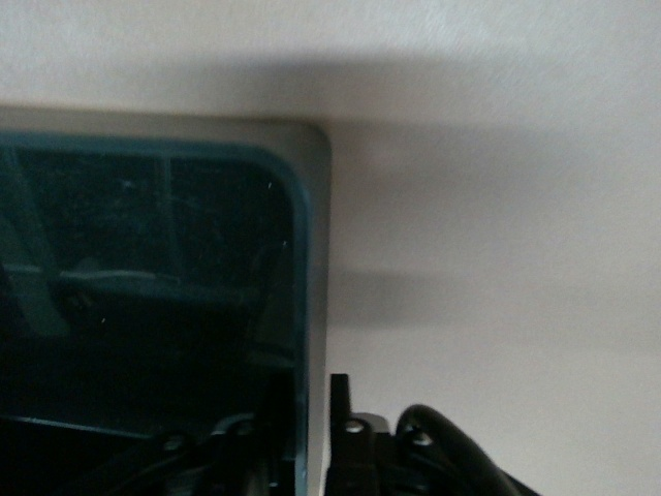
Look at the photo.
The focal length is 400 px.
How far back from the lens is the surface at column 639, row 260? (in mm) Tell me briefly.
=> Looks like 180 mm.
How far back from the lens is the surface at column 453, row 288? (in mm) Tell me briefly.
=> Looks like 199 mm.
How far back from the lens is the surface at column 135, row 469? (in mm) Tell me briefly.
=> Looks like 98 mm.
